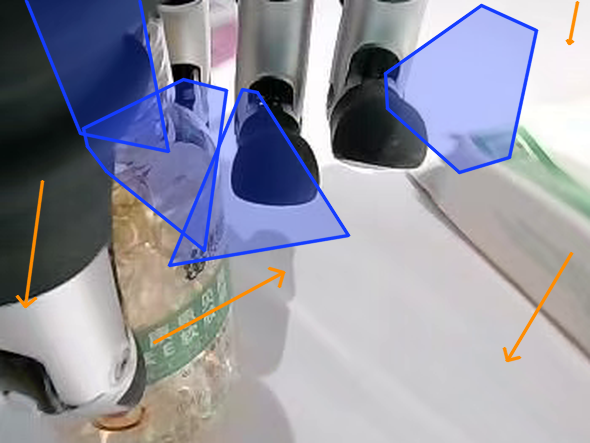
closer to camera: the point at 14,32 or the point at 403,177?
the point at 14,32
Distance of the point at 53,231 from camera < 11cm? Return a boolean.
true
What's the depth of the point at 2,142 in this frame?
roughly 4.8cm
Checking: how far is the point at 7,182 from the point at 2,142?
roughly 0.4cm
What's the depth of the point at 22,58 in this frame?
roughly 4.2cm
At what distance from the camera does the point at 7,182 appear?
roughly 4.8cm
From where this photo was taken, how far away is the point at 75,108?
roughly 5.2cm
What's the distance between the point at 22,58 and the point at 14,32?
roughly 0.2cm
